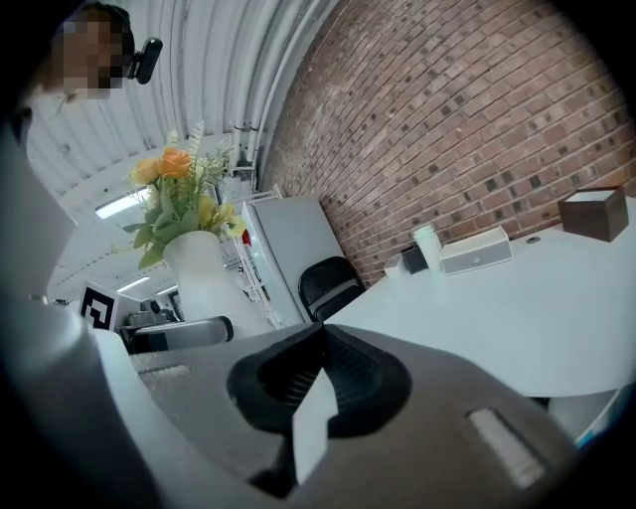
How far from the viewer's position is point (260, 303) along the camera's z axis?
2038 millimetres

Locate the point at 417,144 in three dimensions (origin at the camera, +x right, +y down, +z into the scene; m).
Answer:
(0.464, -0.501, 0.547)

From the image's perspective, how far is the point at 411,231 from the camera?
2.430 ft

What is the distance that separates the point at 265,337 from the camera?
8.2cm

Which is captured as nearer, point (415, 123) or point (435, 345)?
point (435, 345)

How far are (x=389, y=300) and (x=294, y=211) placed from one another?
0.834m

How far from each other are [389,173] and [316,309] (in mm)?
896

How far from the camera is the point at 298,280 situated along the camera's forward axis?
92.9cm

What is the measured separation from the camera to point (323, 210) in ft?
4.248

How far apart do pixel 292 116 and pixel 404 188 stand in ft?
4.179

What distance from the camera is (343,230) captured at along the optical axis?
1.184m

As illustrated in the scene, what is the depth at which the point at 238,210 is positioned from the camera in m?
1.491

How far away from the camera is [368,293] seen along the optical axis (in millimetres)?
752

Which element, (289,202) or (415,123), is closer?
(415,123)

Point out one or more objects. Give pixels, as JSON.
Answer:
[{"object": "vase", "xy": [204, 279]}, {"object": "table", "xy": [517, 309]}]

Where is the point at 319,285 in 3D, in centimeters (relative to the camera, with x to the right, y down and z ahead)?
(0.0, 22.4, 94.2)

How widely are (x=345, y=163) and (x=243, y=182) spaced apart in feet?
6.307

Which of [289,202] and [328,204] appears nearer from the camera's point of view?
[289,202]
